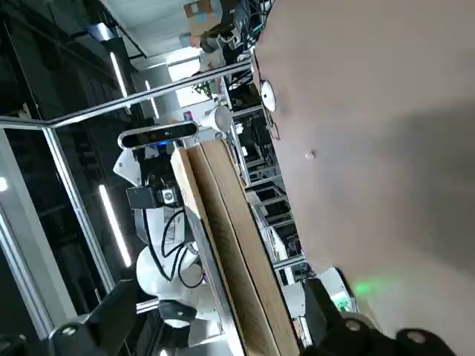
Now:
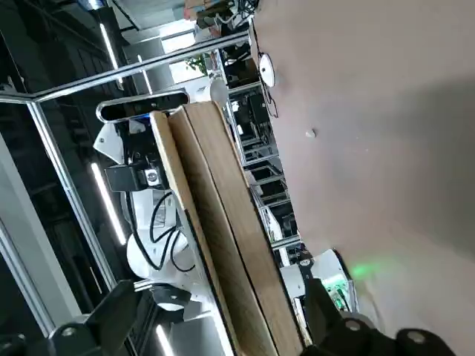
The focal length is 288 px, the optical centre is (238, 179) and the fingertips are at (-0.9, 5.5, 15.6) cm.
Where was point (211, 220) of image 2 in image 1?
[220, 229]
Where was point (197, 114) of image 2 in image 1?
[211, 149]
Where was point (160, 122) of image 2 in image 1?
[183, 156]
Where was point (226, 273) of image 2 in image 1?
[233, 274]
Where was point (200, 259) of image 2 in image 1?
[211, 260]
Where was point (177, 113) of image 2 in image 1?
[195, 147]
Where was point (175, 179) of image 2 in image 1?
[193, 196]
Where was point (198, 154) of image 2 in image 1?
[211, 178]
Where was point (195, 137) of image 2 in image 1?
[209, 166]
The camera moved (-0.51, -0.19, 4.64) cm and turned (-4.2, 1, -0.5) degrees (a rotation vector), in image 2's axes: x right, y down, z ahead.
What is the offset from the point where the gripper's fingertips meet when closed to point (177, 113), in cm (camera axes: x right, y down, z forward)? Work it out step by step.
Same point in image 1: (195, 147)
Lens distortion: small, but the shift is too small to rely on once the turn is undone
Depth ≈ 16.4 cm
Right of the camera = (x − centre x) × depth ÷ focal length = (177 − 238) × 16.4 ÷ 288 = -3.5 cm
Down from the camera = (y − centre y) × depth ÷ focal length = (113 − 179) × 16.4 ÷ 288 = -3.8 cm
Offset = (right, down, depth) − fingertips = (-3.5, -3.8, 16.4) − (-0.9, 5.5, 15.6) = (-2.6, -9.3, 0.8) cm
Would closing now pinch that exact spot? no
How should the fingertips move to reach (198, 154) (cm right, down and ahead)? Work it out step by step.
Same point in image 1: (211, 178)
Lens distortion: small
Without the rotation = (211, 178) rotated by (4.2, -1, 0.5) degrees = (206, 157)
Disparity in x = 206 − 198 = 8 px, too small to triangulate
Depth ≈ 16.1 cm
Right of the camera = (x − centre x) × depth ÷ focal length = (198 − 238) × 16.1 ÷ 288 = -2.2 cm
Down from the camera = (y − centre y) × depth ÷ focal length = (154 − 179) × 16.1 ÷ 288 = -1.4 cm
Offset = (right, down, depth) − fingertips = (-2.2, -1.4, 16.1) − (-0.9, 5.5, 15.6) = (-1.3, -6.9, 0.5) cm
Would closing now pinch that exact spot? no
